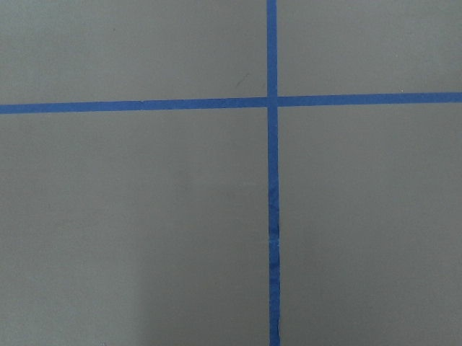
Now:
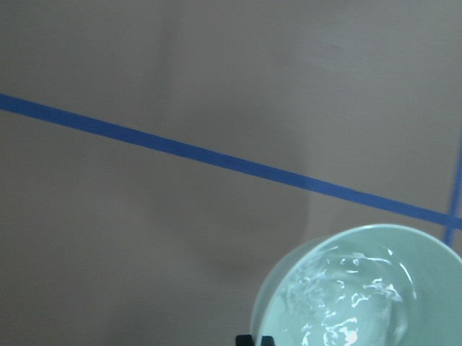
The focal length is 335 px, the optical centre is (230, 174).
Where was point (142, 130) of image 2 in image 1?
[390, 93]
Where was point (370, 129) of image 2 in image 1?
out of view
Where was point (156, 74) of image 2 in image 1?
[388, 52]
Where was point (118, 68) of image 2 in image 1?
[361, 56]
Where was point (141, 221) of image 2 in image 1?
[408, 160]
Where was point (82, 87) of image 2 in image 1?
[341, 77]
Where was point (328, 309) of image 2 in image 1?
out of view
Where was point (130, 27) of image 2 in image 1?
[361, 27]
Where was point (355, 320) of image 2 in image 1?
out of view
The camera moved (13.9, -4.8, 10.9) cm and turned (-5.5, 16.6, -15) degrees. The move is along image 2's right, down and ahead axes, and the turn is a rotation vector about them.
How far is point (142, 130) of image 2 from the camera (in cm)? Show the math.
Same point in image 1: (390, 93)
Lens distortion: small
Without the rotation = (390, 93) rotated by (5.5, -16.6, 15) degrees = (303, 97)
Parallax in x = 303 - 142 = 161 px
Pixels from centre = 303 - 230 = 73 px
Depth = (focal length * move right - pixels from centre * move ahead) / parallax = (335 * 13.9 - 73 * 10.9) / 161 = (4656.5 - 795.7) / 161 = 3860.8 / 161 = 24.0 cm
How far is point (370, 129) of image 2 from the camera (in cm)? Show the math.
Same point in image 1: out of view, so can't triangulate
Depth ≈ 27.9 cm
